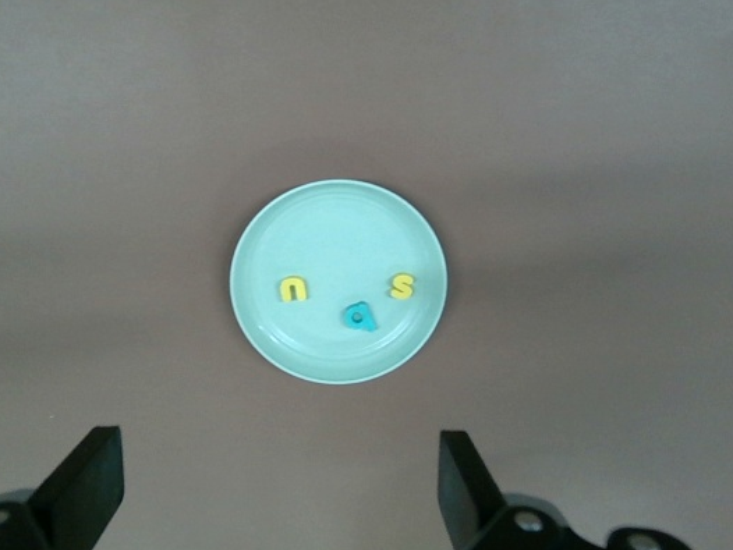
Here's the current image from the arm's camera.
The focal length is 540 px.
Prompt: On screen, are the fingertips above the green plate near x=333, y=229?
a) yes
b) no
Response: b

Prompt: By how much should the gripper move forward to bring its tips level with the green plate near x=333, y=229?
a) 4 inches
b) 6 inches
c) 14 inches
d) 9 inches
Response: c

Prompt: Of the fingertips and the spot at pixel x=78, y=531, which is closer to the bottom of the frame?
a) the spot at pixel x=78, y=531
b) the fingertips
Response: a

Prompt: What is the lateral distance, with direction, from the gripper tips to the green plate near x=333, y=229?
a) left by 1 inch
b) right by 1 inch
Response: b

